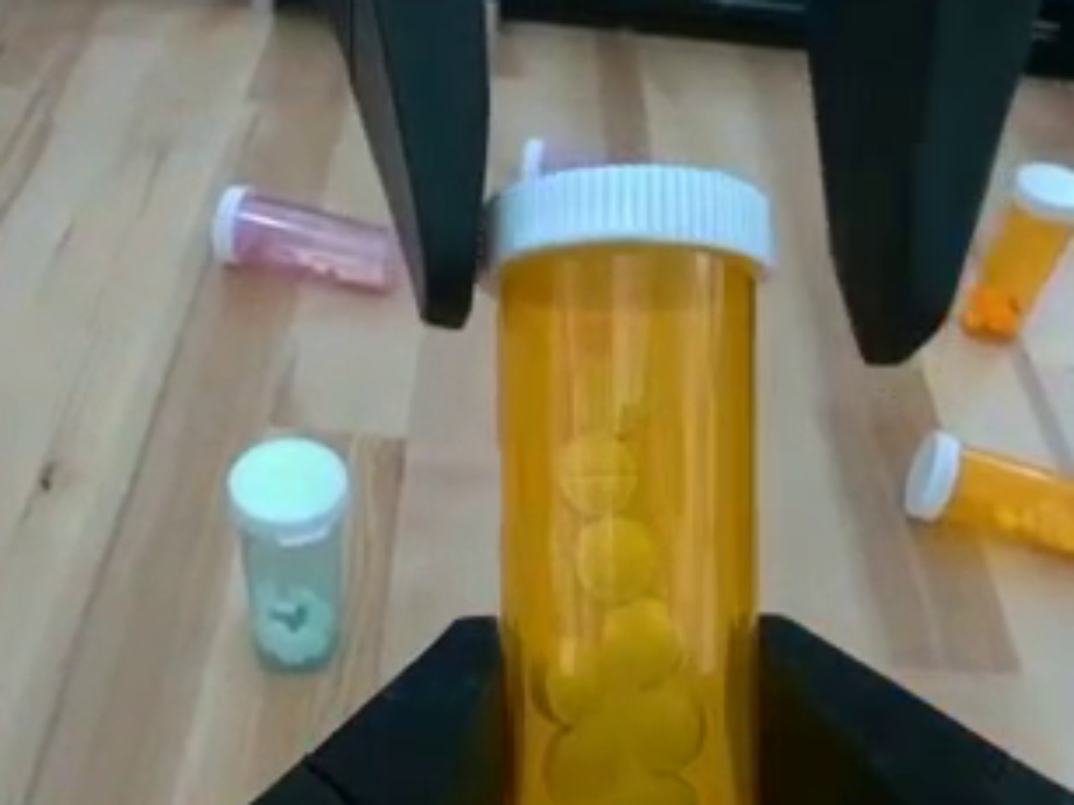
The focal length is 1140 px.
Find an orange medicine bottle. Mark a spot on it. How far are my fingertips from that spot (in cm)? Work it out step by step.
Where the fingertips would meet: at (617, 674), depth ≈ 11.0 cm
Orange medicine bottle: at (627, 537), depth ≈ 9.2 cm
Forward = object depth − fingertip depth = 9.2 − 11.0 = -1.8 cm
Right of the fingertips ≈ -0.1 cm
Down from the fingertips ≈ -1.4 cm
Distance = √(forward² + right² + down²) = √((-1.8)² + (-0.1)² + (-1.4)²) = 2.3 cm
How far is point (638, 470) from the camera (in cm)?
9.2
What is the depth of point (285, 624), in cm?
27.9
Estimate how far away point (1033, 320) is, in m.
0.431
